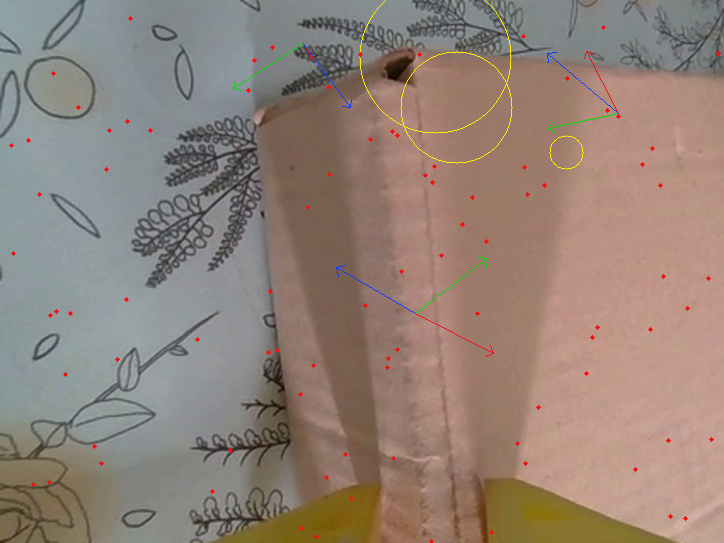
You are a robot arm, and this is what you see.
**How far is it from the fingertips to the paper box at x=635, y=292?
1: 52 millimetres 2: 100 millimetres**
1

